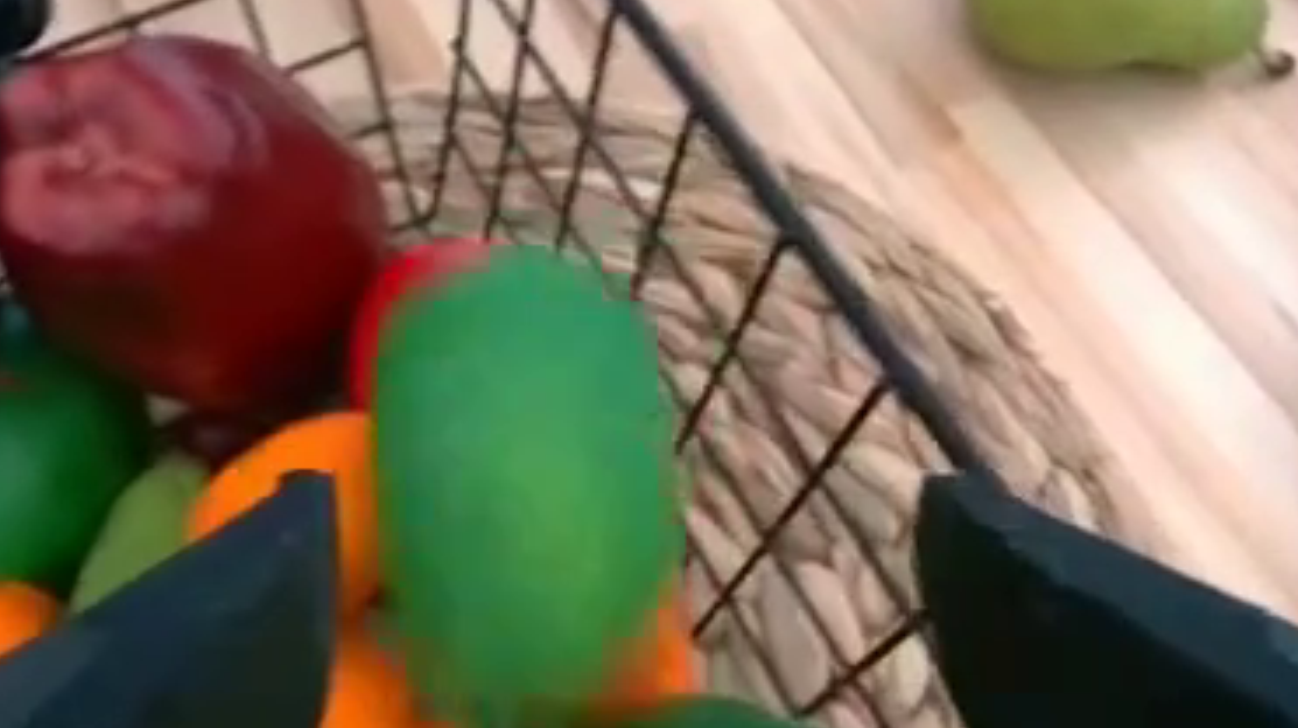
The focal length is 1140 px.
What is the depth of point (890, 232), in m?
0.331
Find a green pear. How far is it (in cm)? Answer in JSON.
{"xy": [519, 474], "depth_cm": 15.0}
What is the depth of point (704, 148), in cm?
34.6
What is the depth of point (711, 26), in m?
0.385
